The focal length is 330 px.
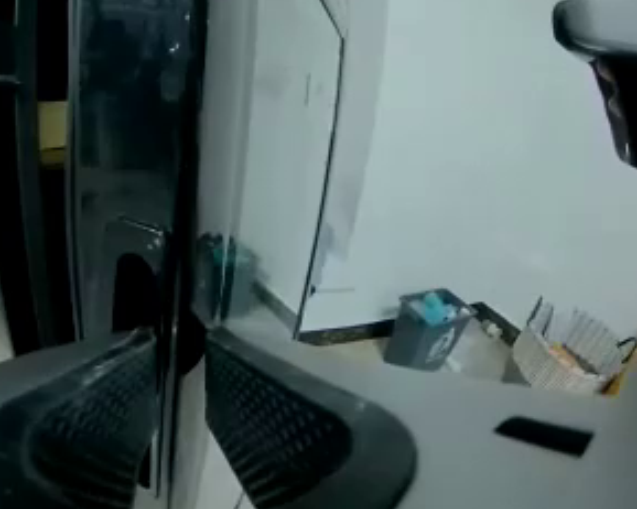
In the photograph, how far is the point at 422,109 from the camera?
1.11m

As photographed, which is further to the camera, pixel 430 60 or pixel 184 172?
pixel 430 60

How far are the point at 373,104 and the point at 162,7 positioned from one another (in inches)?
42.49

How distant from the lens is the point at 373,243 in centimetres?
127.9

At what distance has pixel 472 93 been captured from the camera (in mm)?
1203

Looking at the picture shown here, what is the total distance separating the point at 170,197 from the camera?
83 mm

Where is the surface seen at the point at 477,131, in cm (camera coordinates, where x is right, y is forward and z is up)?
(63.5, 128.8, 43.2)

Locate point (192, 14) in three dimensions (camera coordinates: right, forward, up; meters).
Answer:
(-0.027, 0.064, 0.059)

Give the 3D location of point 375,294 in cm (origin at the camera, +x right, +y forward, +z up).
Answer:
(22.3, 141.1, -15.5)

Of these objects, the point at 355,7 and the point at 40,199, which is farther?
the point at 355,7

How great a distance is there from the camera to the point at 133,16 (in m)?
0.06

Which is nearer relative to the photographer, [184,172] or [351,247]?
[184,172]

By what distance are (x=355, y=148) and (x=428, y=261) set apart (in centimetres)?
58.6

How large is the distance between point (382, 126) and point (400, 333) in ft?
2.47

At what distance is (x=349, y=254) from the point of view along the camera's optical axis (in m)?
1.25

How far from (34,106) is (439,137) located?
1.28 metres

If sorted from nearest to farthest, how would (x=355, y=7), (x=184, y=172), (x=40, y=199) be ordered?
(x=184, y=172) → (x=40, y=199) → (x=355, y=7)

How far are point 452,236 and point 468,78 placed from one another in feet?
2.03

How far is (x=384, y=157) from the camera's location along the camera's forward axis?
3.703 ft

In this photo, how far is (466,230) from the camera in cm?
149.7

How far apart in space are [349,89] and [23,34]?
1.15m

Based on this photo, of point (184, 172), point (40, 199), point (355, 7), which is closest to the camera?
point (184, 172)

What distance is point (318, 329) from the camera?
1376mm
